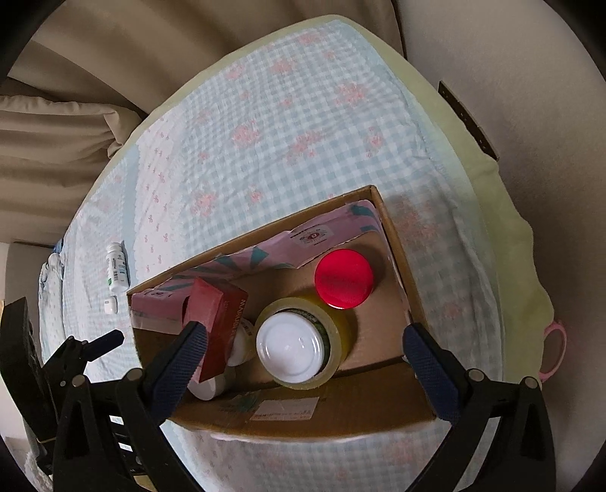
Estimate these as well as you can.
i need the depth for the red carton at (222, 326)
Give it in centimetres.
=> Looks like 19.6 centimetres.
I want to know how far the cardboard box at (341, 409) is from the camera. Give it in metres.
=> 0.157 metres or so.
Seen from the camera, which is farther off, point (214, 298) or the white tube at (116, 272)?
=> That's the white tube at (116, 272).
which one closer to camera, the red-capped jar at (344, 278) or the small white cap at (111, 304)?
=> The red-capped jar sits closer.
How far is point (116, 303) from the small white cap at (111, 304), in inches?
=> ~0.7 inches
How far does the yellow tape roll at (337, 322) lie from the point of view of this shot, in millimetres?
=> About 200 millimetres from the camera.
